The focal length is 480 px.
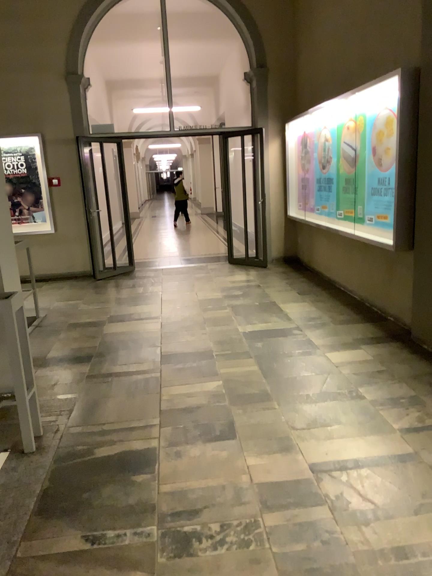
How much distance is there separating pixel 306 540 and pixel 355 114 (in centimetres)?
420

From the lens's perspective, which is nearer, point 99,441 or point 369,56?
point 99,441

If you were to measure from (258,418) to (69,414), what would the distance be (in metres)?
1.21

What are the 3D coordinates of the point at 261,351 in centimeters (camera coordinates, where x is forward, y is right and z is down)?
(398, 38, 58)

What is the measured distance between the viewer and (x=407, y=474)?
2.27 m

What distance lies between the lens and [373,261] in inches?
185

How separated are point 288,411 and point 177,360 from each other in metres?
1.21

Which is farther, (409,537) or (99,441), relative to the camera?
(99,441)

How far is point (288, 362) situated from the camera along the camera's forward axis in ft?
12.2

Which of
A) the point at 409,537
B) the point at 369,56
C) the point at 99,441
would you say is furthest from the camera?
the point at 369,56

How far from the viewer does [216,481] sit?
7.62 feet

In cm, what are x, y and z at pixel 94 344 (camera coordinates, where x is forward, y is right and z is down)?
(434, -110, 57)

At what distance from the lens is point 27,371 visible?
106 inches

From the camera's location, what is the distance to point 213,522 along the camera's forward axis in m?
2.05

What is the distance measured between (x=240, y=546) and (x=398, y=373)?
1.96 meters

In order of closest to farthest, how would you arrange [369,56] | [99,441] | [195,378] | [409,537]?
[409,537] → [99,441] → [195,378] → [369,56]

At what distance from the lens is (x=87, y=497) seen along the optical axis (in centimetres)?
226

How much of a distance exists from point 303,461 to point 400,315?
7.29 ft

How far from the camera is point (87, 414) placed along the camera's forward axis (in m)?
3.06

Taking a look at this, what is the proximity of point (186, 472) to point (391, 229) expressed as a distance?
9.09 ft

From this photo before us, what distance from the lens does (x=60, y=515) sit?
215 centimetres

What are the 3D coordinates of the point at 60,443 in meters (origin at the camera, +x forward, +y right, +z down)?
(2.73, -0.89, 0.93)
